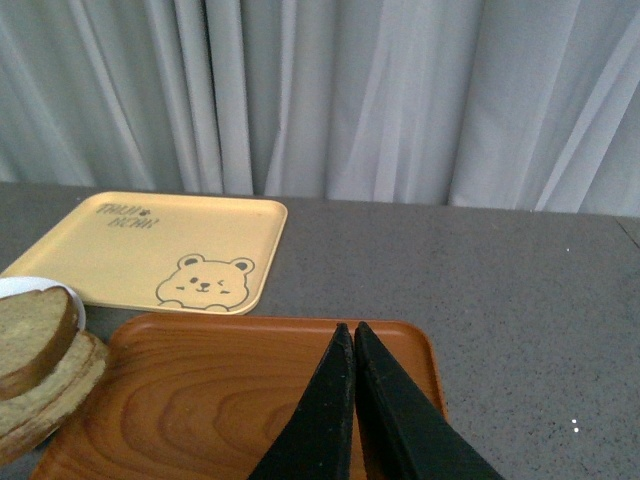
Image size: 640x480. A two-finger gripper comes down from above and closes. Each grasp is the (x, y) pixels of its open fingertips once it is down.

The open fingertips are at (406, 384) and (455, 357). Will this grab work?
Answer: Yes

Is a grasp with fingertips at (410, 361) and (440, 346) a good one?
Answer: Yes

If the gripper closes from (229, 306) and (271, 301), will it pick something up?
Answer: Yes

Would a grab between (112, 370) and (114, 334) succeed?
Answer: No

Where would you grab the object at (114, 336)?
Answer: [[222, 336], [223, 307]]

